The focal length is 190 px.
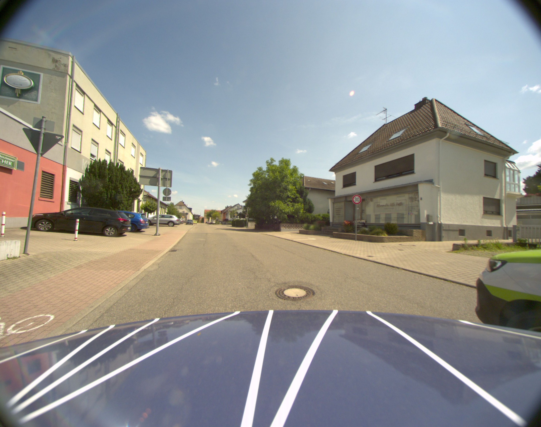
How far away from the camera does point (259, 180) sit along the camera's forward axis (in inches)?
980

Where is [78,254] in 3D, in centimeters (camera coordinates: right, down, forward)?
(-682, 137, 672)

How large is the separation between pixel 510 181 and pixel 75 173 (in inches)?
1466

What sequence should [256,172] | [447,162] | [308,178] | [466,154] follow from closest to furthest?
[447,162], [466,154], [256,172], [308,178]

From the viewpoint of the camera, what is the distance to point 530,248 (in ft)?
30.0

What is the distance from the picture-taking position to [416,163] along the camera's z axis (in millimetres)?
13876

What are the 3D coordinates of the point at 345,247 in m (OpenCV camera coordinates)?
(3.91, 1.71, 10.08)

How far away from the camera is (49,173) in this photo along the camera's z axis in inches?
440

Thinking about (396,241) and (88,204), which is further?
(88,204)

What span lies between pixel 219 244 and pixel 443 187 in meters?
15.4

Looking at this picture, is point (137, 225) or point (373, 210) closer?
point (137, 225)

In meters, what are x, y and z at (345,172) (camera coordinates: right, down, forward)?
(8.05, -4.74, 20.80)

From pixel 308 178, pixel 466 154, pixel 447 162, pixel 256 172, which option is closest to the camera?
pixel 447 162

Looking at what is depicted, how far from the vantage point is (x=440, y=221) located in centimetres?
1262

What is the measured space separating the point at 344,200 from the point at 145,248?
1743 centimetres

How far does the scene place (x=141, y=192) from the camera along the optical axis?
16.0m

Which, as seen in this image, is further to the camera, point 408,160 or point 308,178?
point 308,178

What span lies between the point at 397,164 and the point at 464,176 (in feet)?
14.3

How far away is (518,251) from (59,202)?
2558 centimetres

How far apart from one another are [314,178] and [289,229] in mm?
14246

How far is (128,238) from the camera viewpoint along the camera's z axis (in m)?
11.6

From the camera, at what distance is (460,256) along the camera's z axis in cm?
738

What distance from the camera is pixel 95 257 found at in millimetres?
6561
